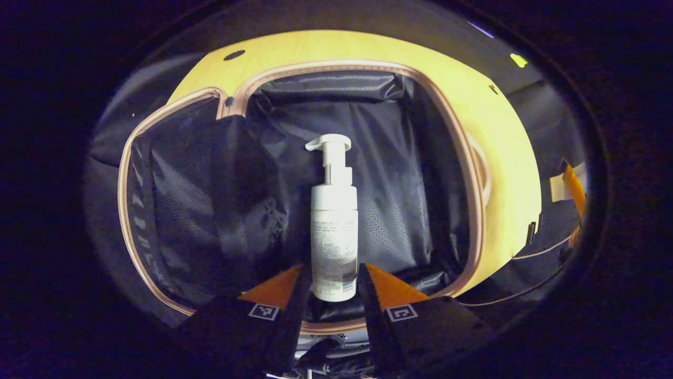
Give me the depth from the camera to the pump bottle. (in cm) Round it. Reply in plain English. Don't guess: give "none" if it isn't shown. The camera is 12 cm from the pump bottle.
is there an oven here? No.
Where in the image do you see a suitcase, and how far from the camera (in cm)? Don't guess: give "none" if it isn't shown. (476,173), 13 cm
